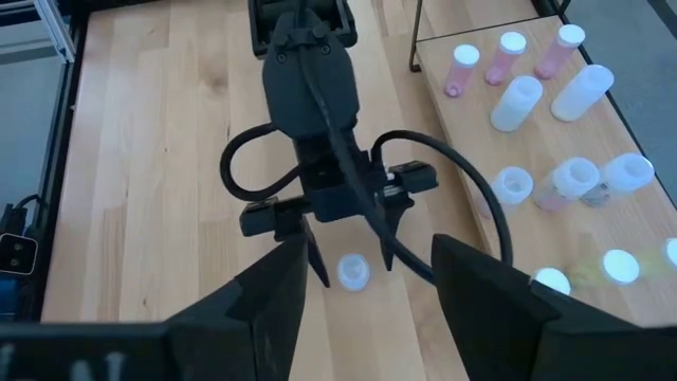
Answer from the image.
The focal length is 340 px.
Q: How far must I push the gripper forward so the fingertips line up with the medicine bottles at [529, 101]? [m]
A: 0.26 m.
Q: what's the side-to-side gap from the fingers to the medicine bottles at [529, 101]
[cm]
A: Right 19 cm.
